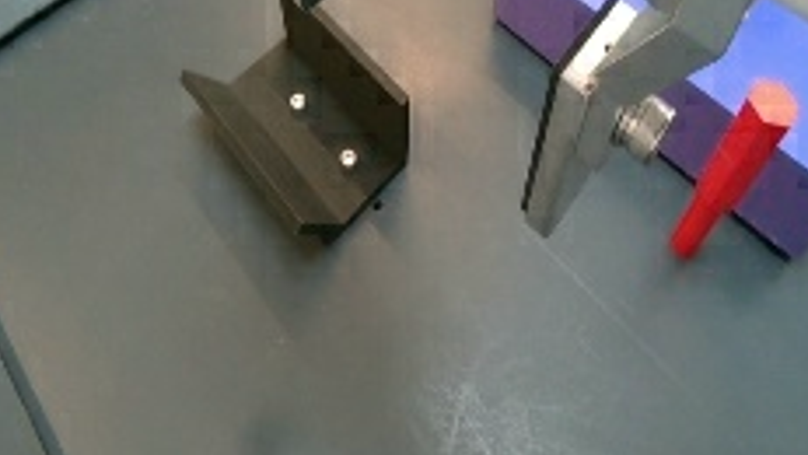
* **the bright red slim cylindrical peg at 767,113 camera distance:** 9.7 inches.
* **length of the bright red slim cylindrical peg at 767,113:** 3.8 inches.
